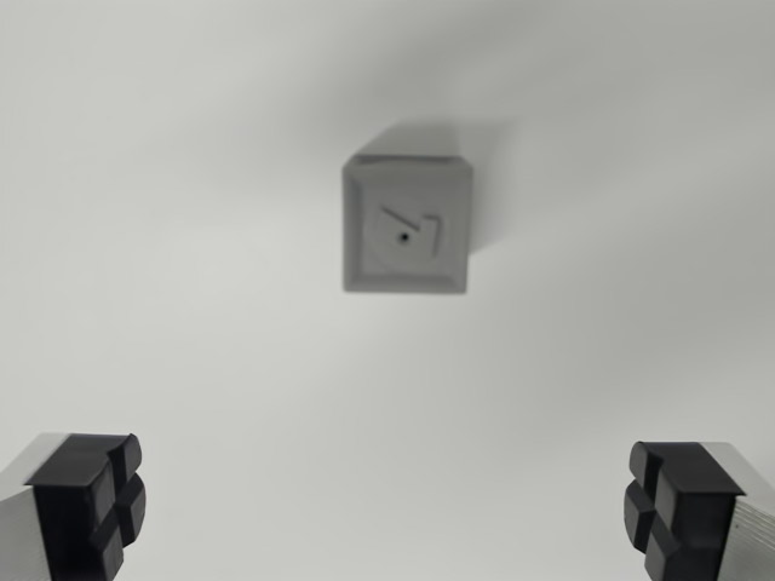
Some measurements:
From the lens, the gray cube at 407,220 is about 26 cm away.
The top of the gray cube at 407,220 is 5 cm above the work surface.
